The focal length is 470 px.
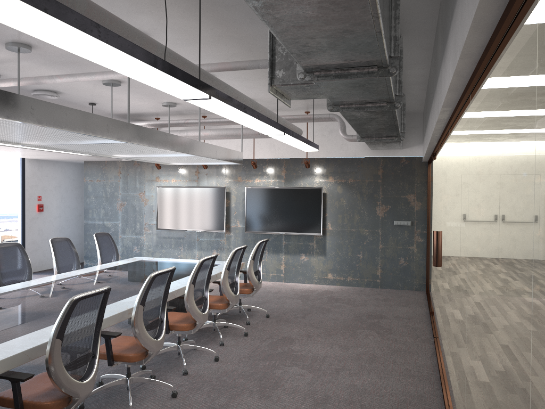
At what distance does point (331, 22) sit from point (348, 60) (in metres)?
0.71

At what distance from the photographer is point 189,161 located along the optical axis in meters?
7.44

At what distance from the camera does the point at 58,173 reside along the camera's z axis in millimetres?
11388

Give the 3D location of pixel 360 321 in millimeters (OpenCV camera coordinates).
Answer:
(1251, 1667, 6704)

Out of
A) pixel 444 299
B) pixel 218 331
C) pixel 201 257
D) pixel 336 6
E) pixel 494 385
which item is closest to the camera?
pixel 494 385

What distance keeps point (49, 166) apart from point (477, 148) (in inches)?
421

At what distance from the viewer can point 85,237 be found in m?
11.0

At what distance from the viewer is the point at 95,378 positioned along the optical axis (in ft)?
10.6

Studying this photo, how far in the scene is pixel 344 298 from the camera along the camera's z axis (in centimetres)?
822

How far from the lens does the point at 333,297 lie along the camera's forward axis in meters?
8.30

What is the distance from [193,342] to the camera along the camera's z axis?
17.7 feet

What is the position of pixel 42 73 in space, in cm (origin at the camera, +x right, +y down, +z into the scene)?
(-299, -171, 614)

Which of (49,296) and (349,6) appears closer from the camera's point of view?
(349,6)

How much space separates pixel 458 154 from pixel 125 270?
4644mm

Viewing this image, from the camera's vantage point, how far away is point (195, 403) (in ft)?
13.3

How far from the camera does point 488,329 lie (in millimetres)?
2043

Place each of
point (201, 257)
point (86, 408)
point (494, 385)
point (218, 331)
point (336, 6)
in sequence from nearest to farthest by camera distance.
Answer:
point (494, 385), point (336, 6), point (86, 408), point (218, 331), point (201, 257)

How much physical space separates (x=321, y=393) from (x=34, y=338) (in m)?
2.44

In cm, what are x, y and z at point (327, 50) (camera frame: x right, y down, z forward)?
(33, -94, 289)

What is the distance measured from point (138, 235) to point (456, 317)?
331 inches

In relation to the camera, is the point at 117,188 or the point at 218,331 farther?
the point at 117,188

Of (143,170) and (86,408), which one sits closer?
(86,408)

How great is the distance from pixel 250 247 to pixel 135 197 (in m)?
2.92
